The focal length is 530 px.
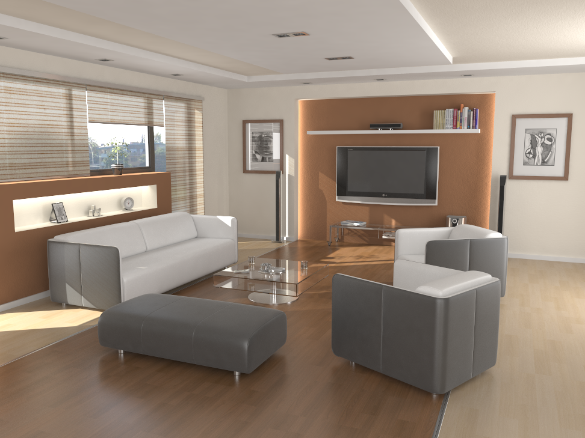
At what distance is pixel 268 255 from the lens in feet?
25.3

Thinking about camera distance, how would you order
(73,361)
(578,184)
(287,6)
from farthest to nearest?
(578,184), (73,361), (287,6)

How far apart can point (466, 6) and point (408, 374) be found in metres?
2.69

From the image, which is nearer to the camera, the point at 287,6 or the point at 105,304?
the point at 287,6

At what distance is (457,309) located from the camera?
130 inches

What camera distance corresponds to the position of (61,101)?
225 inches

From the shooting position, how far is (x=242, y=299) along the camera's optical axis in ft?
18.0

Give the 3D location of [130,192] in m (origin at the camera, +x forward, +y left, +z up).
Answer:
(7.08, 2.15, 0.35)

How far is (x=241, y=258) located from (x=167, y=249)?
151 centimetres

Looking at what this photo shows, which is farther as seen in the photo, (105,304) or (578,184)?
(578,184)

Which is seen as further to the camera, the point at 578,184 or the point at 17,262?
the point at 578,184

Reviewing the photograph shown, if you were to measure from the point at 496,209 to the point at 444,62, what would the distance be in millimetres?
2506

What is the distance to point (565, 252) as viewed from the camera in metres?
7.29

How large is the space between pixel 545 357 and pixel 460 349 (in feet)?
3.53

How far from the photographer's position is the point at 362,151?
27.4 ft

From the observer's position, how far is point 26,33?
14.8 feet

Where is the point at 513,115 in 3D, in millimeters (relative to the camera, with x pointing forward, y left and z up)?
(7301, -3009, 1421)

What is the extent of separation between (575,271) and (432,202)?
2.16m

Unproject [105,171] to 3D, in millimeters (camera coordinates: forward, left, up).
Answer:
(6706, 2357, 600)

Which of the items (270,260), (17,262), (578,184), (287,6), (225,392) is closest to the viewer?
(225,392)

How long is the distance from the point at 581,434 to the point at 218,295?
3574mm

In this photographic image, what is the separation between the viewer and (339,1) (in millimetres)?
3505

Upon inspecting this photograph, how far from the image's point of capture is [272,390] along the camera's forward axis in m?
3.44
